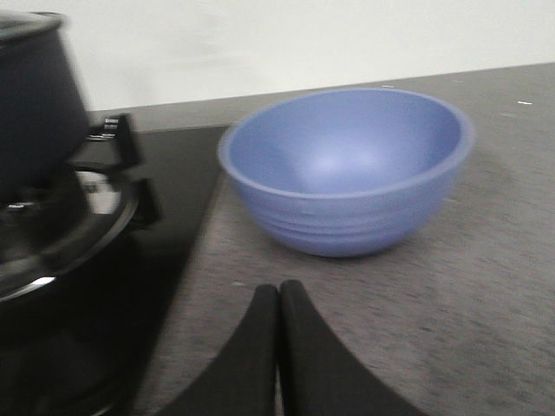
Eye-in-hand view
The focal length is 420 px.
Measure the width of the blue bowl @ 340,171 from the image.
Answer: 12.4 centimetres
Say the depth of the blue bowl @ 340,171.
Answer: 33.3 centimetres
